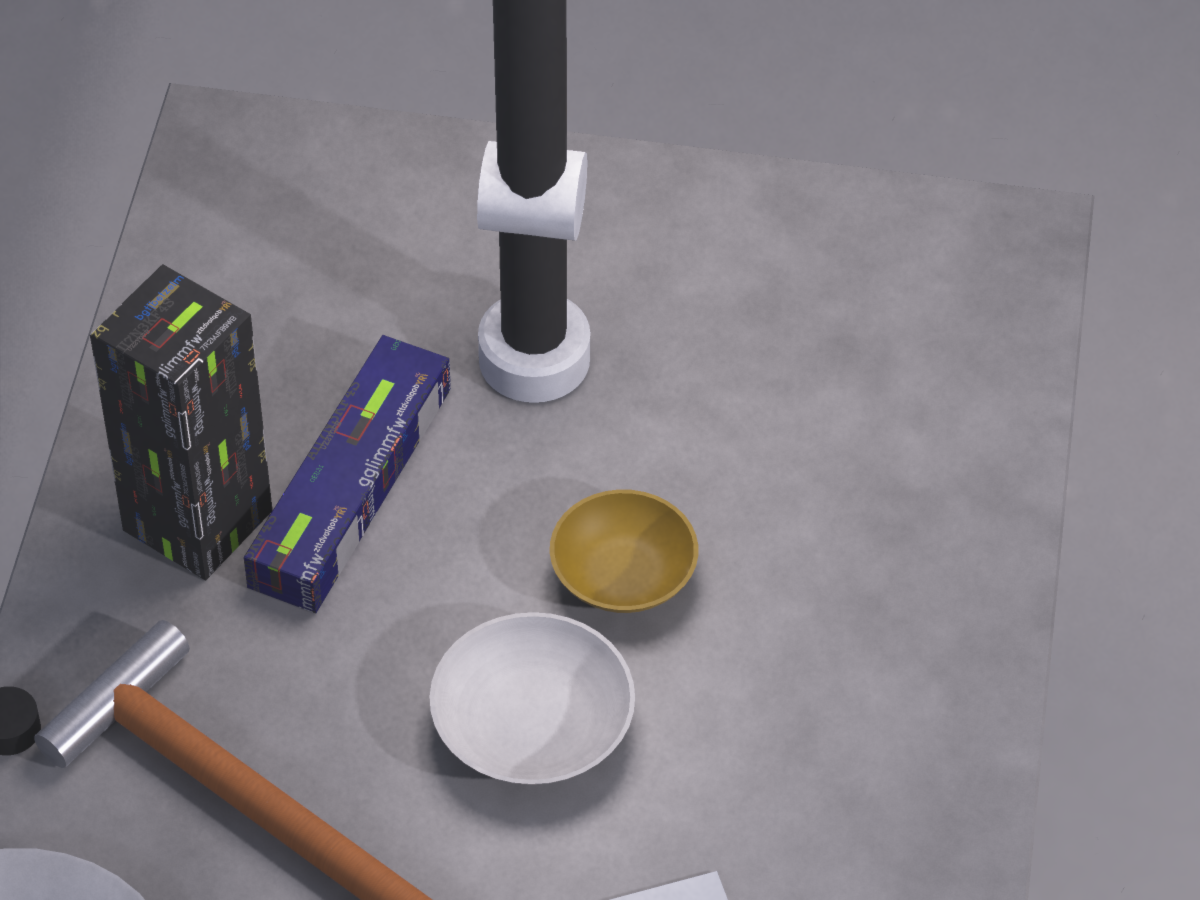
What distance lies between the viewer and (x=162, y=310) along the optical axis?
2.09m

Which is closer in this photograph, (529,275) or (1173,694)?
(529,275)

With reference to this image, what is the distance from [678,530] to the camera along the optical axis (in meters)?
2.22

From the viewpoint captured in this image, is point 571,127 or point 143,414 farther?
point 571,127

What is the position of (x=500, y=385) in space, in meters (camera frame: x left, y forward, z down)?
(0.066, 2.298, -0.043)

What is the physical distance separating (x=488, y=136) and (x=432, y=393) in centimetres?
25.7

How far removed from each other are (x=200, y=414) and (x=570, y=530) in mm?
264

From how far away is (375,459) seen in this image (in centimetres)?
223.2

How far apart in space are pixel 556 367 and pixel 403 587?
0.606 ft

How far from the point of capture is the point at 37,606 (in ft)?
7.22

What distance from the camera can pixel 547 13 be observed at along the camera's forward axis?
2.04 metres

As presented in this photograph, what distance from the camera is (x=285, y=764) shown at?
213.1 cm

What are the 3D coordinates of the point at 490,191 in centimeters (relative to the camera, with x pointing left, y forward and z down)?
(6.8, 216.6, -16.1)

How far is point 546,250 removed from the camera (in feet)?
7.24

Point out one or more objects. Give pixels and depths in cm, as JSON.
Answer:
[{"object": "bowl", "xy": [624, 550], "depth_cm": 222.7}]

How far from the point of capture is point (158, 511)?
2187 millimetres

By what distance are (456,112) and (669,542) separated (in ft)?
4.36

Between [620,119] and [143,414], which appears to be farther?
[620,119]
